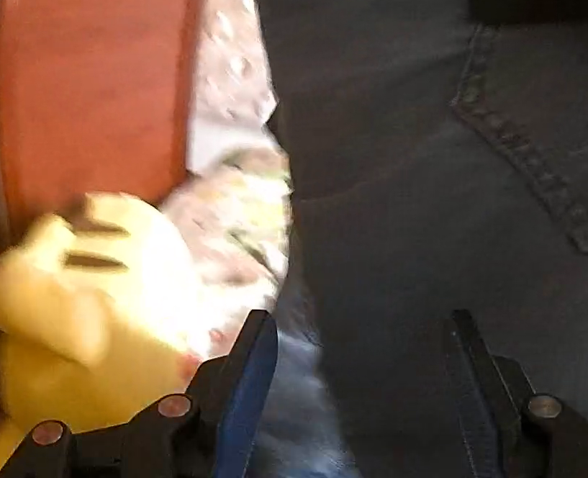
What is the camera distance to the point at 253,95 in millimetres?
1945

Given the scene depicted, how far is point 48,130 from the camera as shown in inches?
23.67

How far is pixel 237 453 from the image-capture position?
0.266 ft

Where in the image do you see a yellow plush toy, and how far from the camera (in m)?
[75,308], 0.402 m

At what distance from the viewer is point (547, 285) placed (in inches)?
4.25

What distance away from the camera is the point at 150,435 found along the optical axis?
73 millimetres

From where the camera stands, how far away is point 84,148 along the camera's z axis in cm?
71.6

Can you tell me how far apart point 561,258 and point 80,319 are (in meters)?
0.411

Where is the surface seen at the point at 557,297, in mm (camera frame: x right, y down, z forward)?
(71, 17, 106)

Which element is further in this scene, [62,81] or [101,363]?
[62,81]

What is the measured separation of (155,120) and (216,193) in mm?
240

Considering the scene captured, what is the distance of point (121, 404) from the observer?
406 millimetres

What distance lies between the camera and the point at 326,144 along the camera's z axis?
0.140m

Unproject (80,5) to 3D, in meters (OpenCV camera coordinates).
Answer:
(-0.351, -0.354, 0.573)

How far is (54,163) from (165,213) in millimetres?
370

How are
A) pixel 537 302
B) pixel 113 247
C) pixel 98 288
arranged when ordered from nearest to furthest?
pixel 537 302 → pixel 98 288 → pixel 113 247

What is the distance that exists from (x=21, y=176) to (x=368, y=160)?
608 millimetres
